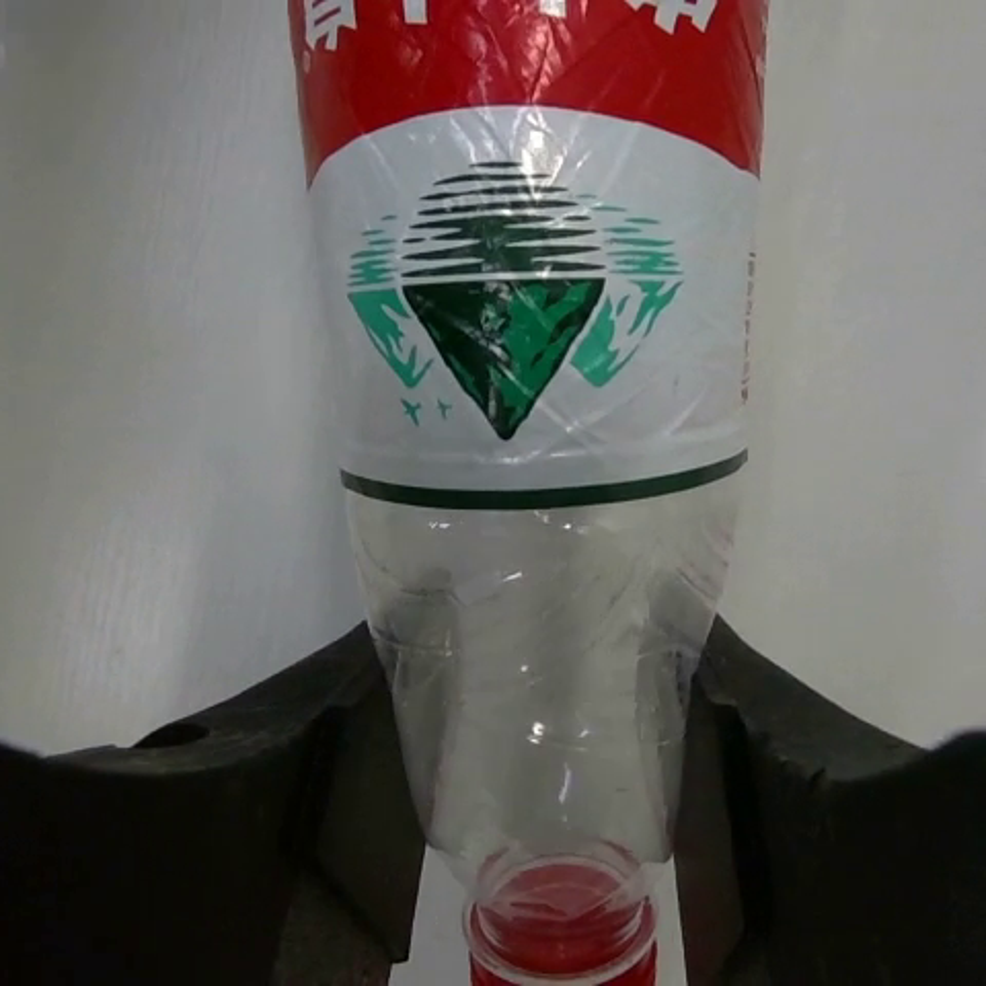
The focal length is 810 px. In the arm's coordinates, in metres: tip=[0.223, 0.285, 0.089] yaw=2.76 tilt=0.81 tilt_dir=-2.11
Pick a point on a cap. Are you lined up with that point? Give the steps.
Cap: at (557, 935)
Going straight down, the gripper lands at: (553, 590)
Error right in the picture ≈ -0.004 m
Error up in the picture ≈ -0.044 m
Picture right, in the arm's axes = (cos(yaw), sin(yaw)) = (cos(2.76), sin(2.76)) = (-0.928, 0.372)
Picture up, in the arm's axes = (-sin(yaw), cos(yaw)) = (-0.372, -0.928)
Move = error right × picture right + error up × picture up = -0.004 × (-0.928, 0.372) + (-0.044) × (-0.372, -0.928) = (0.020, 0.039) m
New position = tip + move = (0.223, 0.285) + (0.020, 0.039) = (0.243, 0.324) m
Length of the move = √(0.020² + 0.039²) = 0.044 m
Lined up (within 0.02 m)? 0.044 ≥ 0.02, so no
